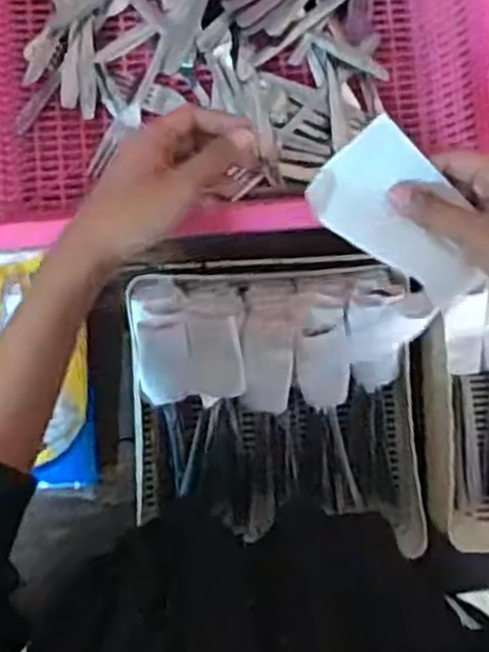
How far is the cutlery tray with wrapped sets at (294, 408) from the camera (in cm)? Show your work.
Edge pixels: (131, 408), (414, 408)
Real size ≈ 20.9 cm
Size in pixels = 414 − 131 = 283 px
Focal length ≈ 810 px
Distance = focal length × real size ÷ size in pixels = 810 × 20.9 ÷ 283 = 59.8 cm
